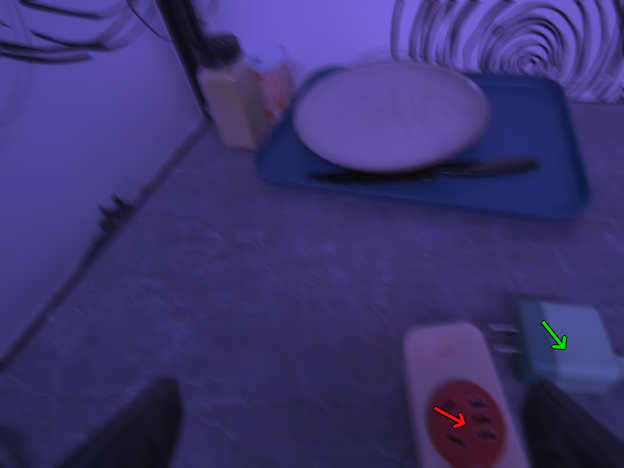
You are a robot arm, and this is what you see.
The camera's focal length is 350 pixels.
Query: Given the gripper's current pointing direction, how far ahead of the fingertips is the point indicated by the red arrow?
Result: 0.042 m
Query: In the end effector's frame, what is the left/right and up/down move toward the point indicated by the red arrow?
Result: 0.053 m right / 0.082 m down
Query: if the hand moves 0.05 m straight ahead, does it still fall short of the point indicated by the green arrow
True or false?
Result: True
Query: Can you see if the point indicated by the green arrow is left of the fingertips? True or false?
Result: False
